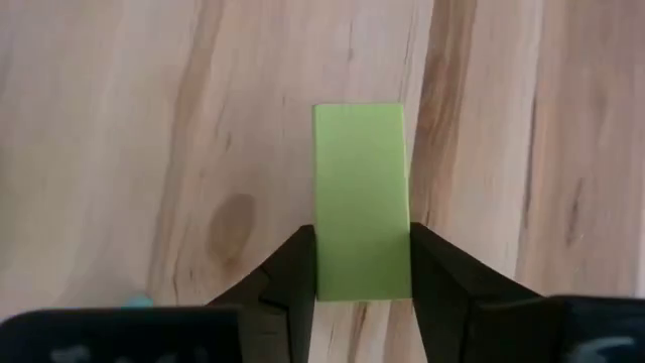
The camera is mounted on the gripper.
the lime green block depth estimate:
101 mm.
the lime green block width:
27 mm.
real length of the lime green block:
59 mm.
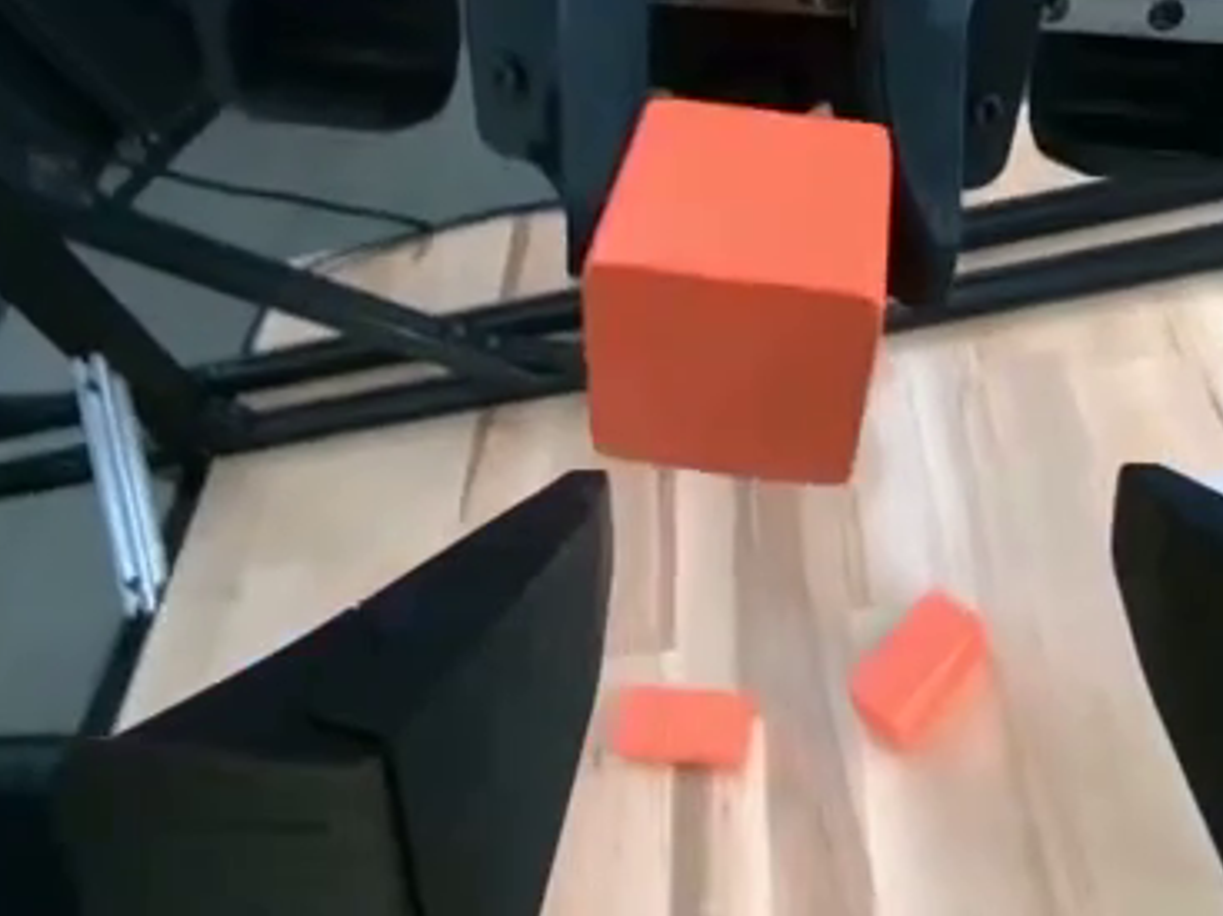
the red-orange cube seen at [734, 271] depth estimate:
108 mm.
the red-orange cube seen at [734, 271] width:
30 mm.
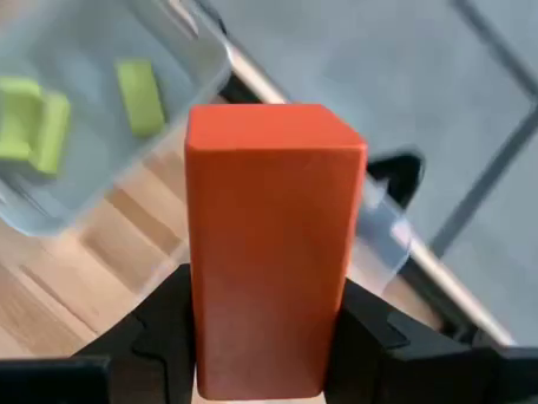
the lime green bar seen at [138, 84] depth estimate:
328 mm.
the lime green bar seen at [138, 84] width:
28 mm.
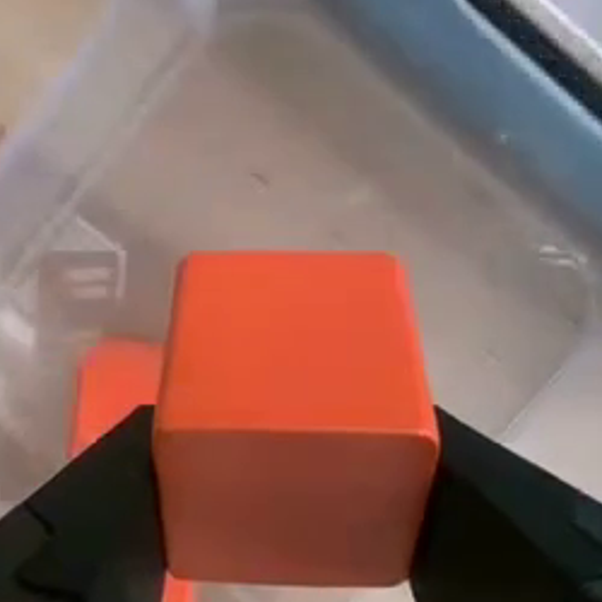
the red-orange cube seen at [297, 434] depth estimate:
82 mm.
